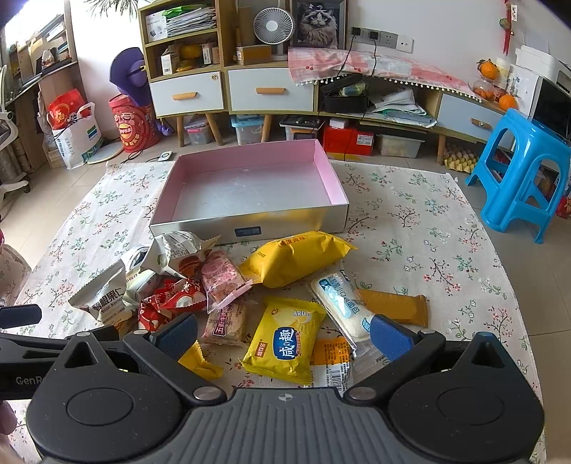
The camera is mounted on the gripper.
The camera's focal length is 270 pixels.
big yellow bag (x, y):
(296,257)
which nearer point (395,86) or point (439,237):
point (439,237)
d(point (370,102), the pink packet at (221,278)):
106.3 centimeters
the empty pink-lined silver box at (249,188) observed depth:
40.9 centimeters
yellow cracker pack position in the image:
(285,342)
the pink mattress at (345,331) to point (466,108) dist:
pink mattress not visible
